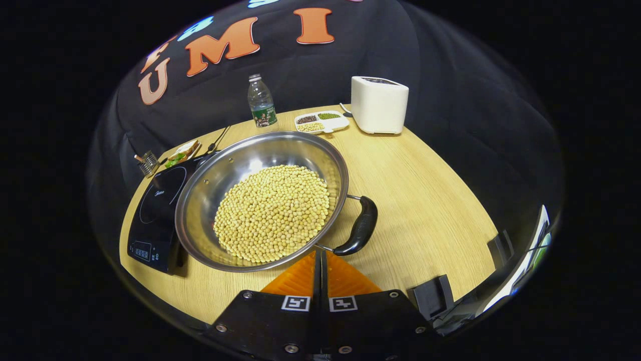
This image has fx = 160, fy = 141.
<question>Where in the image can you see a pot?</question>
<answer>column 260, row 198</answer>
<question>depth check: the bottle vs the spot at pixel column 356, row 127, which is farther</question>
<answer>The spot at pixel column 356, row 127 is deeper.</answer>
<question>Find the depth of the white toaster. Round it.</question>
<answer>Somewhere near 31 cm.</answer>
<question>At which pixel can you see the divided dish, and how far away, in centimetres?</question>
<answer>column 320, row 122, 43 cm</answer>
